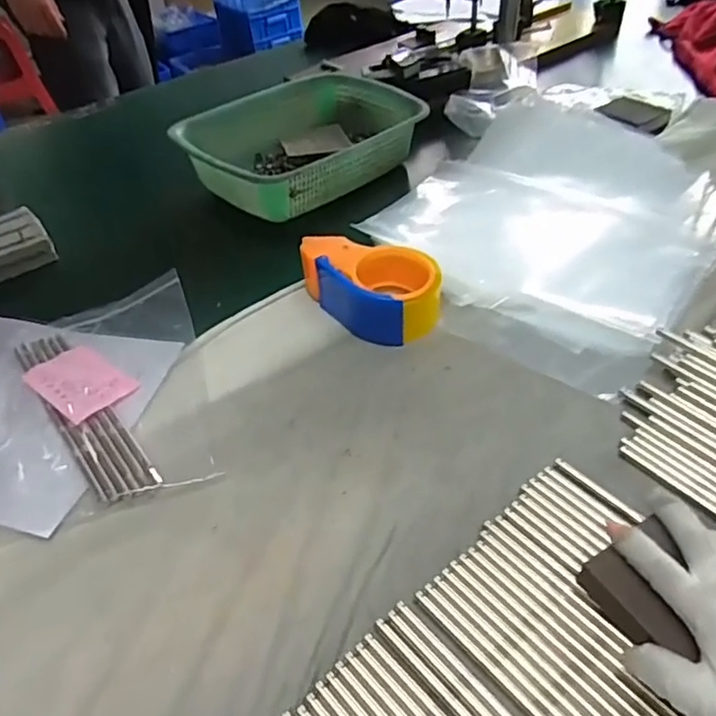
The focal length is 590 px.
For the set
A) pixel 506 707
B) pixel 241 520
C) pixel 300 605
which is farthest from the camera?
pixel 241 520

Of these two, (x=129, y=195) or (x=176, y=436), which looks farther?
(x=129, y=195)

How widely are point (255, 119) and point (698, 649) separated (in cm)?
79.7

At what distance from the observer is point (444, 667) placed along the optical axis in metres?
0.349

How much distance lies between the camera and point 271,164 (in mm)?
836

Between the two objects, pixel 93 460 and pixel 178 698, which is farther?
pixel 93 460

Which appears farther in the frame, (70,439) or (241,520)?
(70,439)

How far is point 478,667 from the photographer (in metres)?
0.348

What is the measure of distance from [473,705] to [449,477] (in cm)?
15.6

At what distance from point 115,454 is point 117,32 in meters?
1.905

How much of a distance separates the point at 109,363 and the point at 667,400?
501mm

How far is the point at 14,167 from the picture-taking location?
1.058 meters

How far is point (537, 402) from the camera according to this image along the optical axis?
49.7 centimetres

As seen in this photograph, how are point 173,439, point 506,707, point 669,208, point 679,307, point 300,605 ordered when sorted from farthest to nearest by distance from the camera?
point 669,208
point 679,307
point 173,439
point 300,605
point 506,707

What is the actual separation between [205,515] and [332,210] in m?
0.523

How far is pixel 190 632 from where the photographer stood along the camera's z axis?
15.08 inches

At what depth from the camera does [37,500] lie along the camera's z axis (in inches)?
18.20

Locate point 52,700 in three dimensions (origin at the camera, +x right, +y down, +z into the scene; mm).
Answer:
(-188, 211, 364)

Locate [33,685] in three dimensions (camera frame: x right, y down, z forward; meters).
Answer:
(-0.203, 0.206, 0.372)

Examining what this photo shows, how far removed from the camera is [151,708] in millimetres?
352

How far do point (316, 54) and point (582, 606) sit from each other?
4.109ft

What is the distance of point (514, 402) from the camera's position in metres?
0.498

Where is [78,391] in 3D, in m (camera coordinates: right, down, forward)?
(-0.254, 0.031, 0.544)
